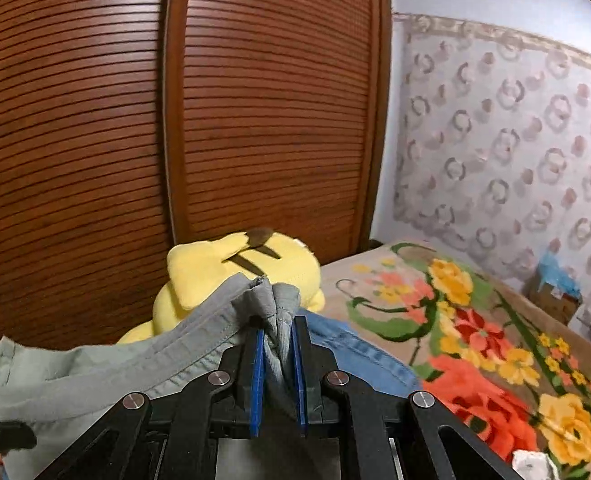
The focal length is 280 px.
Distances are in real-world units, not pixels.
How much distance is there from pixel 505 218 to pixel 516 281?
14.55 inches

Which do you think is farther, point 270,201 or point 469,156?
point 469,156

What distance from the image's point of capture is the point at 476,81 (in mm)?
1232

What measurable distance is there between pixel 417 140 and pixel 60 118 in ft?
5.73

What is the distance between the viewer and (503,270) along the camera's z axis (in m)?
1.38

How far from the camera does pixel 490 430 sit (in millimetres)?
369

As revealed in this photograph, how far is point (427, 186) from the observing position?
1.63m

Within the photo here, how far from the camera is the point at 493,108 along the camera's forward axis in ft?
3.98

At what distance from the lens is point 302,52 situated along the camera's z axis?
75.3 cm

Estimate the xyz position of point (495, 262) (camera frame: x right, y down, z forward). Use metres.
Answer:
(1.188, 0.113, 1.408)

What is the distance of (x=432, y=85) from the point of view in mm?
1425

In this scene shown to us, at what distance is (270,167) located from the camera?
0.84 m

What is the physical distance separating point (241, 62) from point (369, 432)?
0.80 m

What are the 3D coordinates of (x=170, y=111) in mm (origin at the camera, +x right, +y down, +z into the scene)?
(-282, -303, 578)

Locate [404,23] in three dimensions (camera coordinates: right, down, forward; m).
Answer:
(0.744, -1.411, 1.392)

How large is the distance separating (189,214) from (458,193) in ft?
4.87

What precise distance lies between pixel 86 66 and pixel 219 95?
34.1cm

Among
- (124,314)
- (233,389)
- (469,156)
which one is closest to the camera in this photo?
(233,389)

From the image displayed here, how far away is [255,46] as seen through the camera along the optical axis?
2.133 feet

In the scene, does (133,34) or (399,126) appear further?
(399,126)

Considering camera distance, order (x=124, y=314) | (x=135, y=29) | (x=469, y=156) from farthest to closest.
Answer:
(x=469, y=156) > (x=124, y=314) > (x=135, y=29)

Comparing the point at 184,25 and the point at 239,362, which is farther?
the point at 184,25

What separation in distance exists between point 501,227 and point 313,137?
1236 mm
